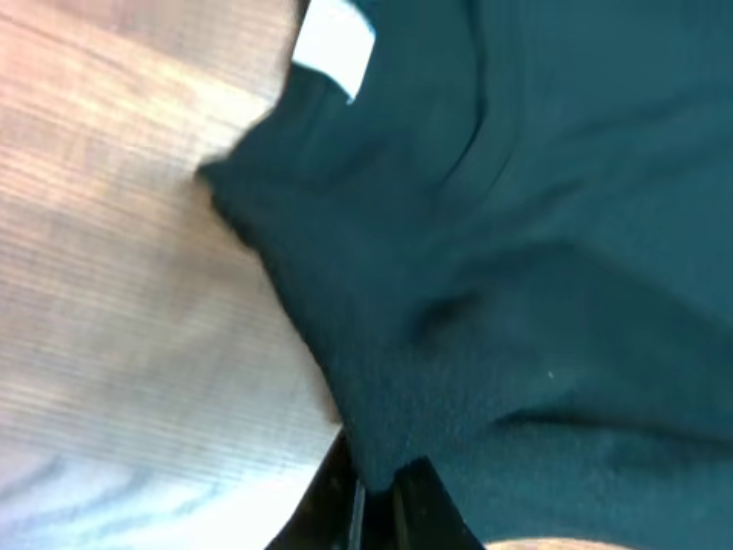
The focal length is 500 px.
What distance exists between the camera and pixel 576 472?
0.233m

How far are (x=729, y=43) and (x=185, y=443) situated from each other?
33.9cm

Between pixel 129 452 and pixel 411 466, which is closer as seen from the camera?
pixel 411 466

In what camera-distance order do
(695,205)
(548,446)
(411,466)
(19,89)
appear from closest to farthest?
(411,466)
(19,89)
(548,446)
(695,205)

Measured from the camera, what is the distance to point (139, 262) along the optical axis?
199 millimetres

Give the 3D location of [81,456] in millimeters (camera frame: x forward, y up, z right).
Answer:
(195, -71, -111)

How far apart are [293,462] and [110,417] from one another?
0.251 ft

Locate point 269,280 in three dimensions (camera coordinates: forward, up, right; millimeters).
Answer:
(212, -2, -41)

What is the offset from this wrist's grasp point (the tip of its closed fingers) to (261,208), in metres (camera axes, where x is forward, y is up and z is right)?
(0.108, 0.061, -0.044)

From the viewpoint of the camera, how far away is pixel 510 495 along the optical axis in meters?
0.228

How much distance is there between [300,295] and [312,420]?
56 millimetres

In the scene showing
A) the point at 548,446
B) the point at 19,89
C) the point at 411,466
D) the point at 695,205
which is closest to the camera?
the point at 411,466

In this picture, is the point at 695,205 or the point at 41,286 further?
the point at 695,205

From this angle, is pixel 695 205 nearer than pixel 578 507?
No

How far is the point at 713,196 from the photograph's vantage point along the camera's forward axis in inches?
10.40

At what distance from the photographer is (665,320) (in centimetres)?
25.4

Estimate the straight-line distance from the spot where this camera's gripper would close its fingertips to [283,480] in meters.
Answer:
0.138

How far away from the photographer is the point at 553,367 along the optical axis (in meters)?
0.229

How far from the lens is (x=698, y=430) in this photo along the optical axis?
0.826ft

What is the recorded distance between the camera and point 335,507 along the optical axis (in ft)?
0.207

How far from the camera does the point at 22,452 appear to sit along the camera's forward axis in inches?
7.48

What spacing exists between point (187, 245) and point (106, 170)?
4.1cm

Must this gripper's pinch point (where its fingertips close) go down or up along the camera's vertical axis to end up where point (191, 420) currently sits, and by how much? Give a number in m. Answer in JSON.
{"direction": "down", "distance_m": 0.026}

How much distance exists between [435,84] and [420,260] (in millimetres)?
81

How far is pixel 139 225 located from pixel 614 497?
251 mm

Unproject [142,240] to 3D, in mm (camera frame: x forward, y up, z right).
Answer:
(199, 14, -89)

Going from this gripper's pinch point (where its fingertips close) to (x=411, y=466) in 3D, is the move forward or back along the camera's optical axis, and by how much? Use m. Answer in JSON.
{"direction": "back", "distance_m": 0.021}
